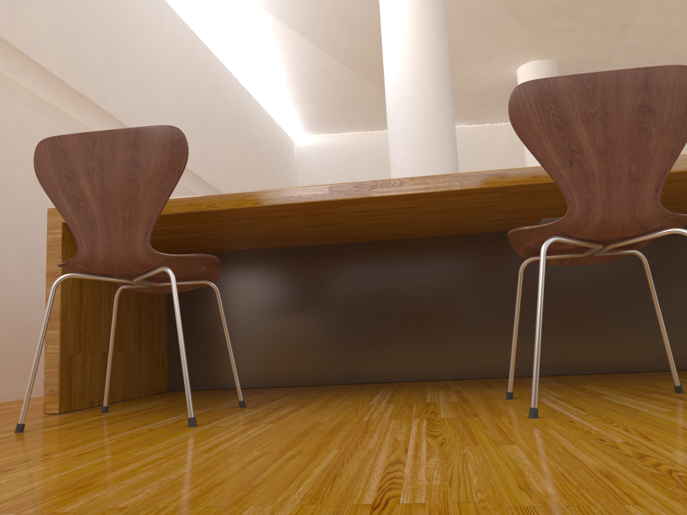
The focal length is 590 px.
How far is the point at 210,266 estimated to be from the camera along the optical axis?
61.6 inches

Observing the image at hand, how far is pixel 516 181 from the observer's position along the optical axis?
5.27ft

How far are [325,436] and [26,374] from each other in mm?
1879

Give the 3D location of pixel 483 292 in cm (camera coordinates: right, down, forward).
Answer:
(54, 14, 229)

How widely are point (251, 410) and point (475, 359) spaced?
1027 mm

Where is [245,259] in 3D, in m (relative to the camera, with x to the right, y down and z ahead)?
(-0.40, 0.01, 2.44)

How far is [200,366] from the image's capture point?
2.41 meters

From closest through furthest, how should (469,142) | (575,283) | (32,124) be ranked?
(575,283)
(32,124)
(469,142)

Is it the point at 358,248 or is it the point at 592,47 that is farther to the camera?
the point at 592,47

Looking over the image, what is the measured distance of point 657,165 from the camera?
1210 mm

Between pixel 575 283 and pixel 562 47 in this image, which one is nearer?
pixel 575 283

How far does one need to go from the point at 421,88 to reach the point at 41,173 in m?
2.62

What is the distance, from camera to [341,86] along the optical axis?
675 centimetres

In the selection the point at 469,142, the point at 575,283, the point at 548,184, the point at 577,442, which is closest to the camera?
the point at 577,442

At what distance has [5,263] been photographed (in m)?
2.36

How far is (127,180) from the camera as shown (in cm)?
139

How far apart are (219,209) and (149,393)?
93 cm

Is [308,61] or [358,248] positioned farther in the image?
[308,61]

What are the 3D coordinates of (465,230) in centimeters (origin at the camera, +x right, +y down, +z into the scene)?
(46, -10, 225)

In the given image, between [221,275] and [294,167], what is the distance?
580cm

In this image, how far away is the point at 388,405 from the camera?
4.96 feet

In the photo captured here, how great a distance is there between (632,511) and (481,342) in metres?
1.75

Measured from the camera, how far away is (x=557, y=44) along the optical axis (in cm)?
597
